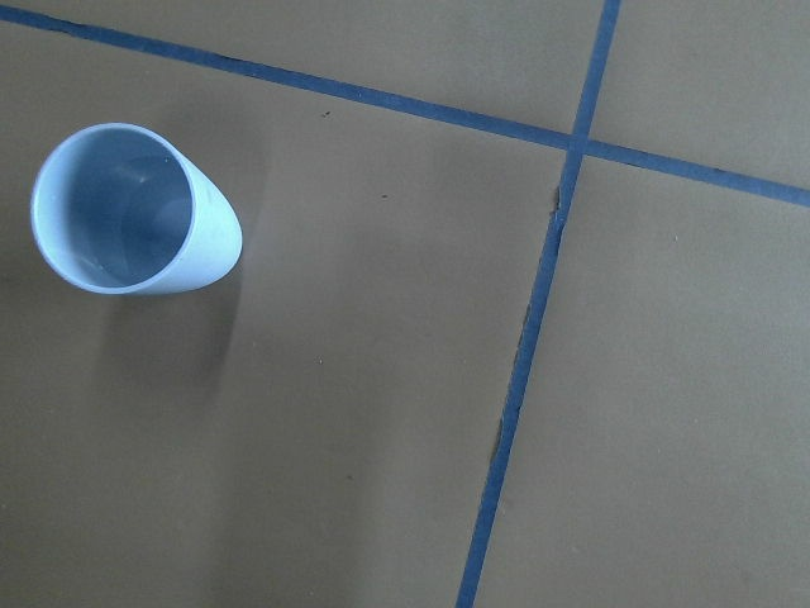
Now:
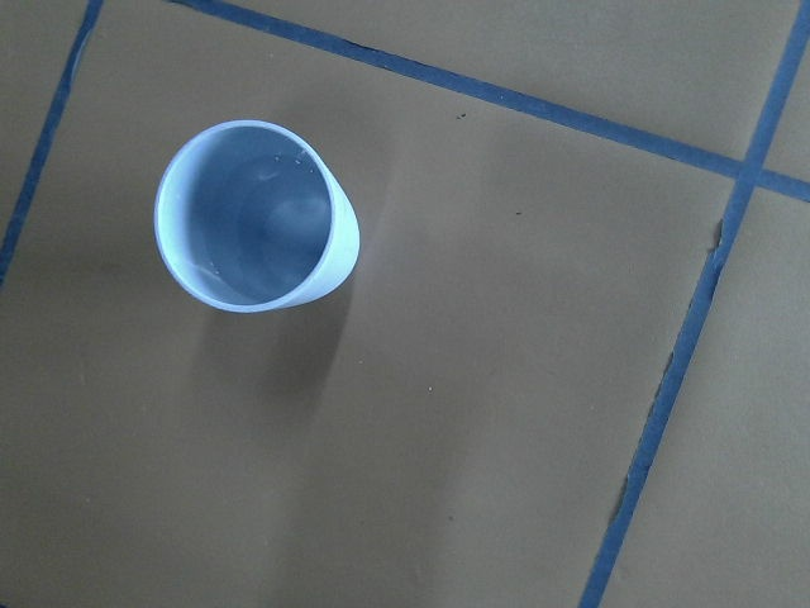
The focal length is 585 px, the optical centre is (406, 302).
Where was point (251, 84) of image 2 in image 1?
[130, 99]
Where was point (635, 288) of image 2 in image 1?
[492, 252]
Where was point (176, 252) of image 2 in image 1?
[55, 246]
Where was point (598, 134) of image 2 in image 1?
[447, 121]
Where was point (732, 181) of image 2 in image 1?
[564, 152]
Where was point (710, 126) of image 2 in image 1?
[541, 106]
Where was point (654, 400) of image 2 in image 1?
[518, 349]
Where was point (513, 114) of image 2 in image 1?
[371, 109]
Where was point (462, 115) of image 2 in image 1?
[327, 113]
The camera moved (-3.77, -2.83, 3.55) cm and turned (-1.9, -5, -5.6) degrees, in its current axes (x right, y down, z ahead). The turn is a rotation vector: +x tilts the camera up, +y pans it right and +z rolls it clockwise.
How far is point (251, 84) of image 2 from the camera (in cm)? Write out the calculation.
Match in image 1: (130, 99)
Lens distortion: small
Corrected for the turn = (130, 99) rotated by (1.9, 5, 5.6) degrees = (208, 61)
Disparity in x = 208 - 251 = -43 px
Pixels from centre = 208 - 406 = -198 px
Depth = (focal length * move right - pixels from centre * move ahead) / disparity = (585 * (-3.77) - (-198) * 3.55) / (-43) = (-2205.45 - (-702.9)) / (-43) = -1502.55 / (-43) = 34.9 cm
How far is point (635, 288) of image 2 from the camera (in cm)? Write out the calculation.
Match in image 1: (492, 252)
Lens distortion: small
Corrected for the turn = (492, 252) rotated by (1.9, 5, 5.6) degrees = (551, 243)
Disparity in x = 551 - 635 = -84 px
Pixels from centre = 551 - 406 = 145 px
Depth = (focal length * move right - pixels from centre * move ahead) / disparity = (585 * (-3.77) - 145 * 3.55) / (-84) = (-2205.45 - 514.75) / (-84) = -2720.2 / (-84) = 32.4 cm
